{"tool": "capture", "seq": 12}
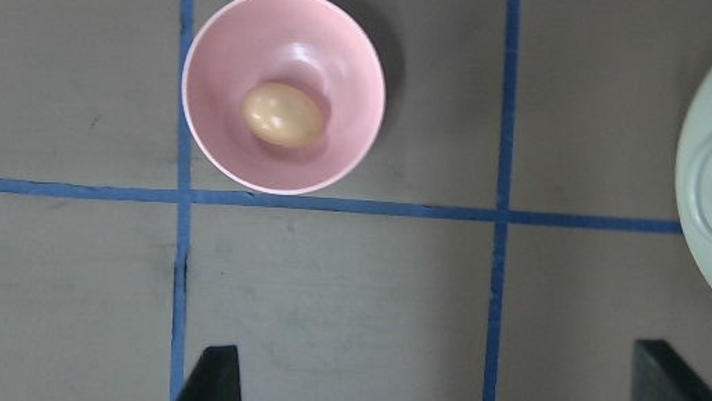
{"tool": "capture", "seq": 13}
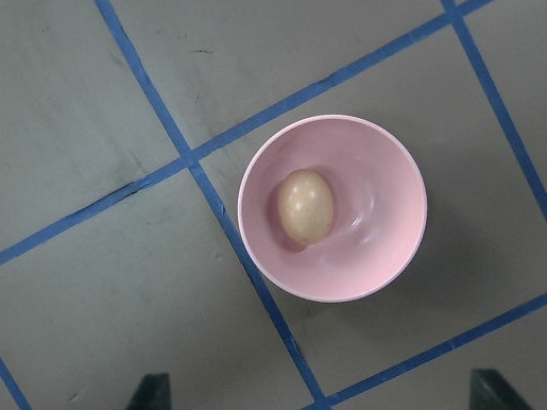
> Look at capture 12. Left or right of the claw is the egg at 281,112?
left
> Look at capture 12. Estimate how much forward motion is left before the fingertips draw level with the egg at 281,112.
29.6 centimetres
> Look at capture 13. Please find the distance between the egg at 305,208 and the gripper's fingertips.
21.6 centimetres
